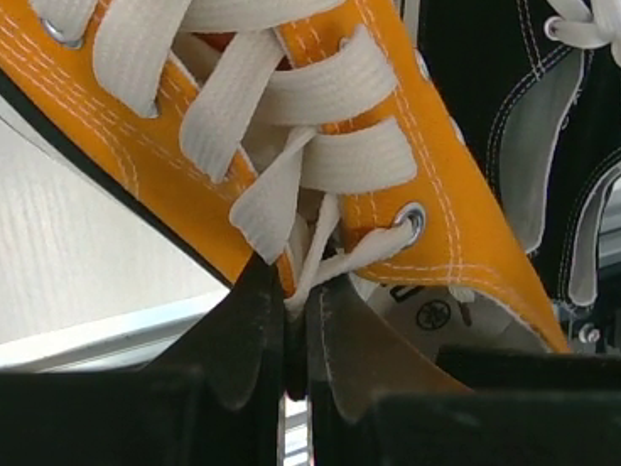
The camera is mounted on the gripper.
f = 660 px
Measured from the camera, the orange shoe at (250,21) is 4.1 in away.
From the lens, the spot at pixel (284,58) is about 4.3 in away.
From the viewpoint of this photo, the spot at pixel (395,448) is 1.3 in away.
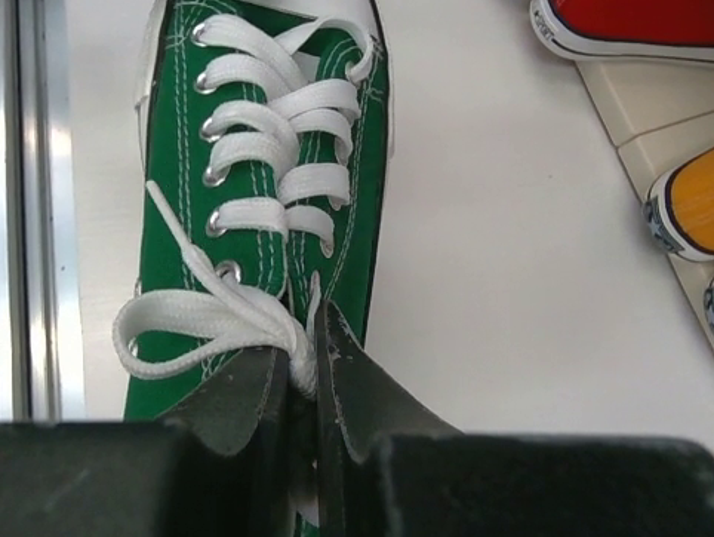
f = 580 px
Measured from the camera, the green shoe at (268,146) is 6.1 in away.
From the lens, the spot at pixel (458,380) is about 15.4 in away.
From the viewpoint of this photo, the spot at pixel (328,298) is 5.9 in away.
